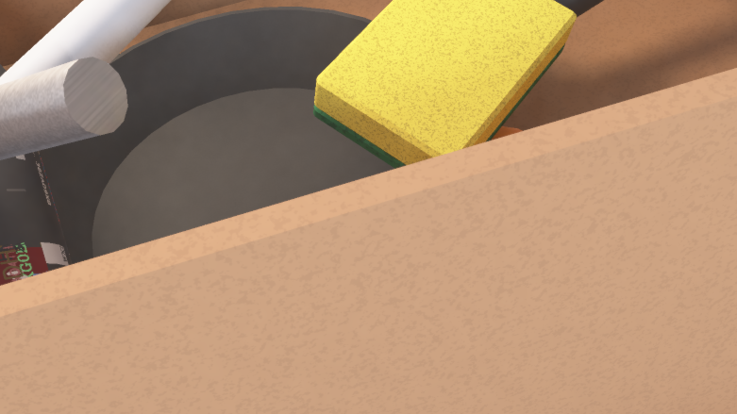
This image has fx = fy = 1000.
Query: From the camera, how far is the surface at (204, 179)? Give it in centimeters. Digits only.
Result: 56.3
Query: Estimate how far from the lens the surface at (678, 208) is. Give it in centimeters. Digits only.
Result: 29.9
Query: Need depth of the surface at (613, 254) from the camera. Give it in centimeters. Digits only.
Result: 30.7
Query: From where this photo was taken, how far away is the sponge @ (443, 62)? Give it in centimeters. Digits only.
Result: 40.6
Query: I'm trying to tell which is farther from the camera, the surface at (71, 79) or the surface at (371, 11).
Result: surface at (371, 11)
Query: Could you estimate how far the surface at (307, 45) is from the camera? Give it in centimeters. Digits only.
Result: 59.4
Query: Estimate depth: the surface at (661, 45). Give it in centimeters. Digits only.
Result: 60.1
